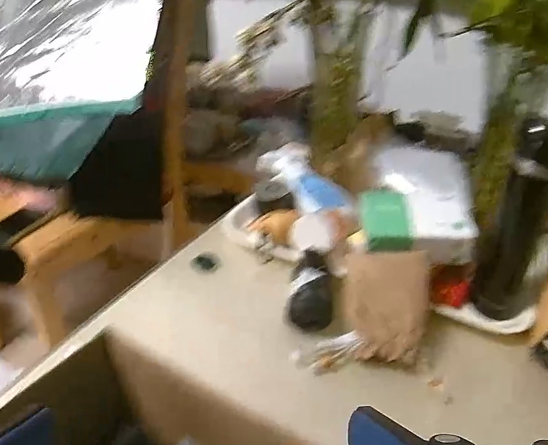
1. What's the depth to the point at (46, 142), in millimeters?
707 millimeters
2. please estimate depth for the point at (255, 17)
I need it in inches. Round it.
49 inches
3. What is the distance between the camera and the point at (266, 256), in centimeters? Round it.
59 centimeters
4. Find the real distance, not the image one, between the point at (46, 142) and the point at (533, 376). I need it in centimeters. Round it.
77 centimeters
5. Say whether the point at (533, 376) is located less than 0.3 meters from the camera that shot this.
No
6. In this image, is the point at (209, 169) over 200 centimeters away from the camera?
No
